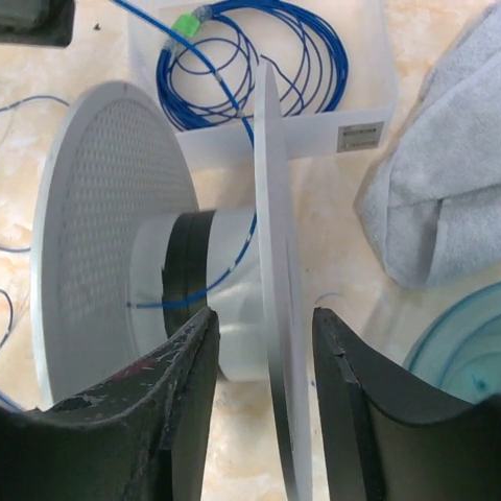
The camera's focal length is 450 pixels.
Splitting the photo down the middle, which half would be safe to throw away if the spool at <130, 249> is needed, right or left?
right

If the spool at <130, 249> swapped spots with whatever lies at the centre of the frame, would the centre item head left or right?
left

